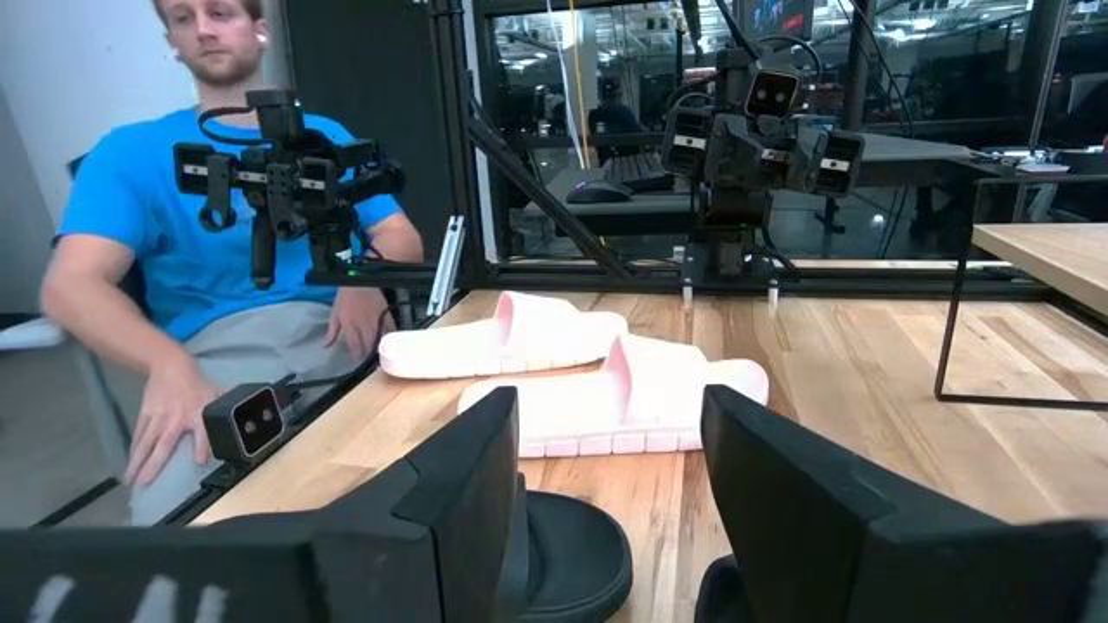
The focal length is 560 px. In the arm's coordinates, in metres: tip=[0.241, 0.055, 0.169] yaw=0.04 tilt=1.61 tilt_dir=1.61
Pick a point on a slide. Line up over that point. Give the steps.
Slide: pixel (620, 409)
Spot straight below the gripper: below the image
Error right in the image ≈ 0.024 m
Error up in the image ≈ 0.276 m
Image right, in the arm's axes = (cos(yaw), sin(yaw)) = (cos(0.04), sin(0.04)) = (0.999, 0.040)
Image up, in the arm's axes = (-sin(yaw), cos(yaw)) = (-0.040, 0.999)
Move = error right × image right + error up × image up = 0.024 × (0.999, 0.040) + 0.276 × (-0.040, 0.999) = (0.013, 0.277) m
New position = tip + move = (0.241, 0.055) + (0.013, 0.277) = (0.254, 0.332) m
Distance to move = √(0.013² + 0.277²) = 0.277 m
Lined up before moving (within 0.02 m)? 0.277 ≥ 0.02, so no
